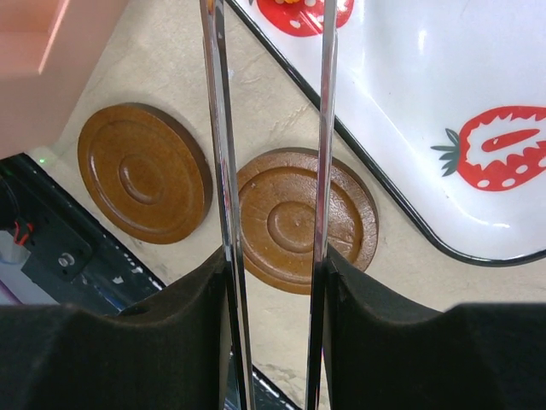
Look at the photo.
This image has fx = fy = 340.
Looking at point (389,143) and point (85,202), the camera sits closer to point (389,143).
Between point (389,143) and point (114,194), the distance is 0.207 meters.
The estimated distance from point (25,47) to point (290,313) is 0.255 meters.
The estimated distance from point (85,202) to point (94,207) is 0.009 meters.
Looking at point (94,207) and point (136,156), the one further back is point (94,207).
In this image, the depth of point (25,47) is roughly 0.194 meters.
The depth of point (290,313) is 0.278 meters.
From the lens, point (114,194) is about 0.263 meters away.
